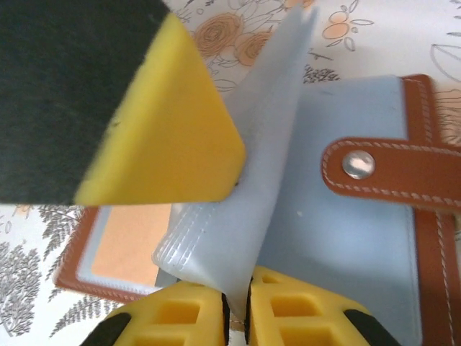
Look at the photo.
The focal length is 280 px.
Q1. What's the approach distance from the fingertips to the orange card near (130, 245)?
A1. Roughly 0.032 m.

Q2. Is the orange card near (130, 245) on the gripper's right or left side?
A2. I'd say left.

